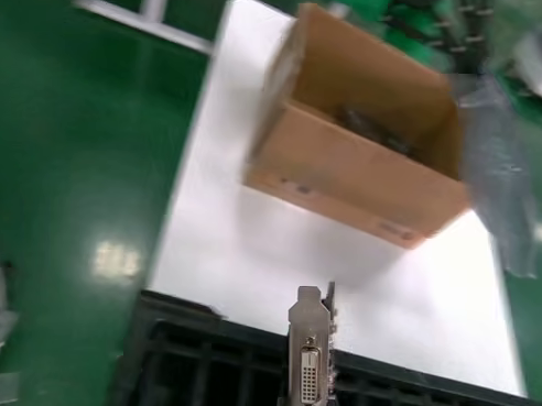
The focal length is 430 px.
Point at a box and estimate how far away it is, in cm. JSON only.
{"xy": [329, 68], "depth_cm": 72.2}
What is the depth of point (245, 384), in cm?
37.4
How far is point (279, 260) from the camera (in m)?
0.599
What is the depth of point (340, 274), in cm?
63.4
